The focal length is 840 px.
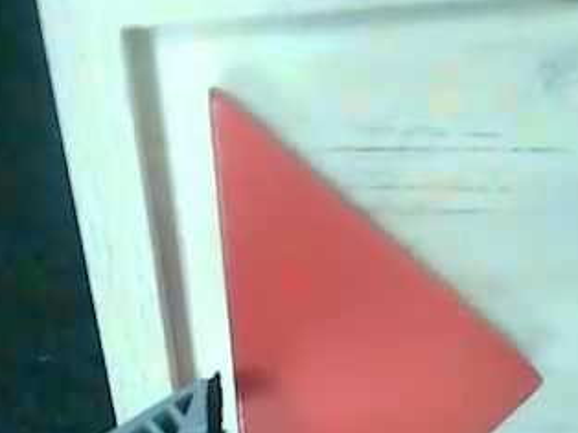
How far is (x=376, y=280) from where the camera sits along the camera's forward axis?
123mm

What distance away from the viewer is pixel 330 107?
11.8 cm

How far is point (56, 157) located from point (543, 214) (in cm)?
7.2

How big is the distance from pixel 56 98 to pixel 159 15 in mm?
18

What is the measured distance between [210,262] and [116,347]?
0.020 metres

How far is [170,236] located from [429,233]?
1.51 inches

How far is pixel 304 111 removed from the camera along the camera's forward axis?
0.386 ft

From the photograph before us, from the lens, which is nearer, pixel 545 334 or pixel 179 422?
pixel 179 422

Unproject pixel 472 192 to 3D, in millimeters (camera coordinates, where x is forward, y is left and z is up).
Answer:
(124, -27, 3)

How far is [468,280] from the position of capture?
0.129m

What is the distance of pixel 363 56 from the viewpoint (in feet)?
0.379

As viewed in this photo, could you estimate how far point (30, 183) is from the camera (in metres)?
0.122

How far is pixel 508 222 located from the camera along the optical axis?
125 mm

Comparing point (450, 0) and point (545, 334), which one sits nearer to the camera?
point (450, 0)

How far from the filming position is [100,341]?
0.132 m

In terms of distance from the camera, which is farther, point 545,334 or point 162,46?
point 545,334

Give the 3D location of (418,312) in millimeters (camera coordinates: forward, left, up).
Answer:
(125, -19, -14)

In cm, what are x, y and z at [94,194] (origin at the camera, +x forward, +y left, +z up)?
(11.6, 2.7, 0.3)

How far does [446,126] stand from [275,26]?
0.028m

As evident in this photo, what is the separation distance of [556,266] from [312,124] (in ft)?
0.143

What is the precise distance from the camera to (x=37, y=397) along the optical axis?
136mm
